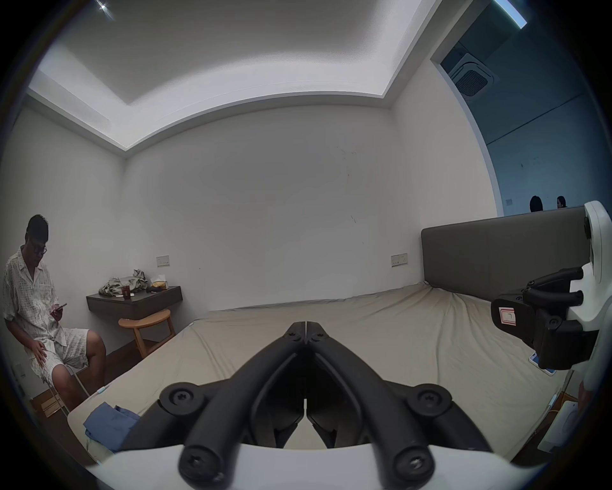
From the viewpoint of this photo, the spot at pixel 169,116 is 130.1 cm away.
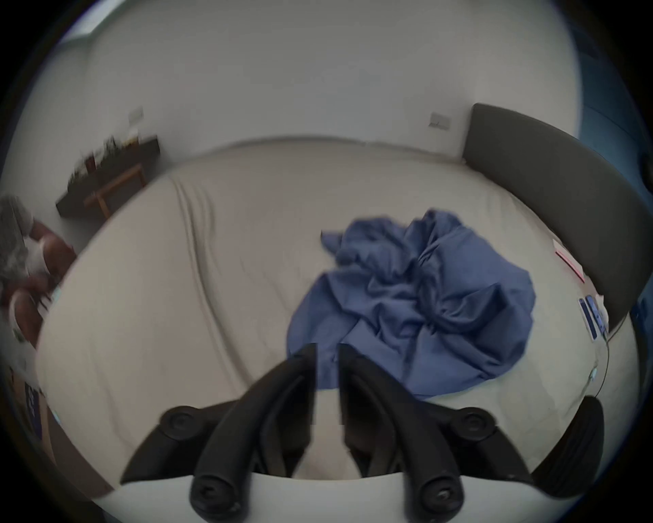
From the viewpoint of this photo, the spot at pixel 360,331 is 19.3 cm away.
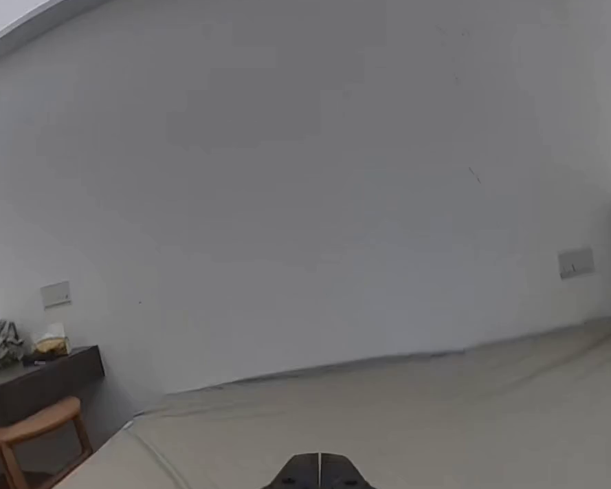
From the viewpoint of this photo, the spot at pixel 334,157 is 142.7 cm away.
